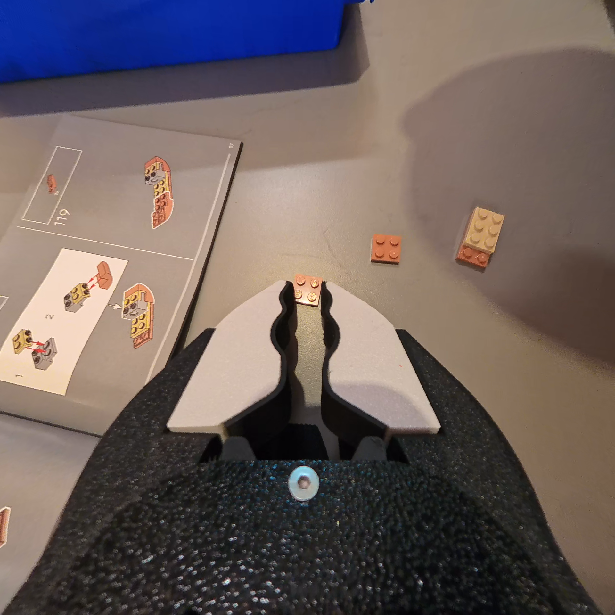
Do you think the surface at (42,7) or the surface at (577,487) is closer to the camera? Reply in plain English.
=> Comparing how far the surface at (42,7) and the surface at (577,487) are from the camera, the nearer is the surface at (577,487).
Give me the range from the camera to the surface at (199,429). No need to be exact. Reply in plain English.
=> From where the picture was taken, the surface at (199,429) is about 6cm away.
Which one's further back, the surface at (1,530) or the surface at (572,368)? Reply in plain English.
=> Of the surface at (1,530) and the surface at (572,368), the one with the larger depth is the surface at (572,368).
